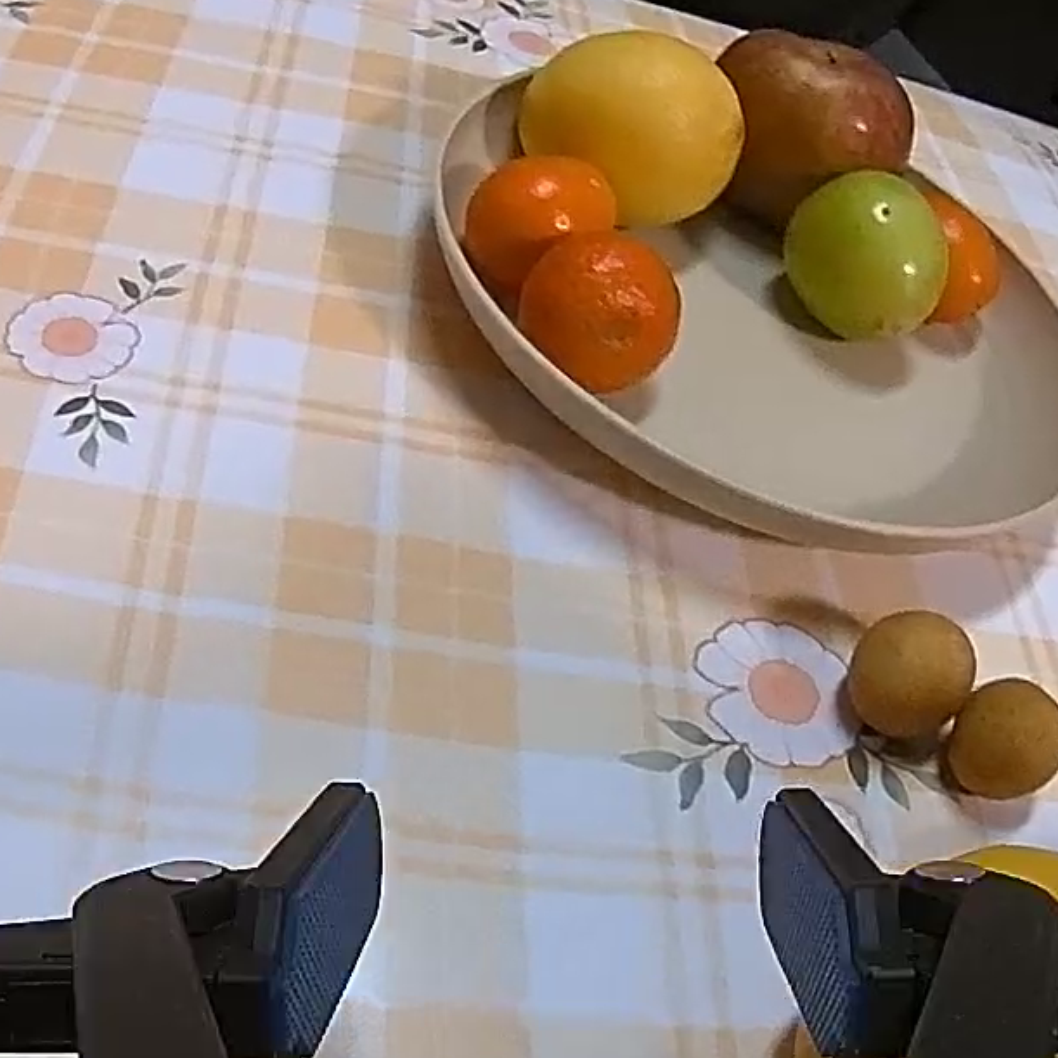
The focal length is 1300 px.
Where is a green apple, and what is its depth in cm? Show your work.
Location: (864, 246)
Endpoints: (864, 172), (864, 338)
Apparent size = 338 − 172 = 166 px
Actual size ≈ 4.6 cm
Distance = focal length × actual size / apparent size = 1300 × 4.6 / 166 = 36.0 cm
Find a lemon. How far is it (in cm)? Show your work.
Location: (643, 106)
Endpoints: (556, 56), (724, 186)
Apparent size = √((724 − 556)² + (186 − 56)²) = 212 px
Actual size ≈ 5.9 cm
Distance = focal length × actual size / apparent size = 1300 × 5.9 / 212 = 36.2 cm
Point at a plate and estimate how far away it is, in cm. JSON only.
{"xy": [778, 426], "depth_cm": 33.2}
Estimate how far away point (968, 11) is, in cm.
130.4
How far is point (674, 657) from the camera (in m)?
0.276
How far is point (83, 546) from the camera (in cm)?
24.7
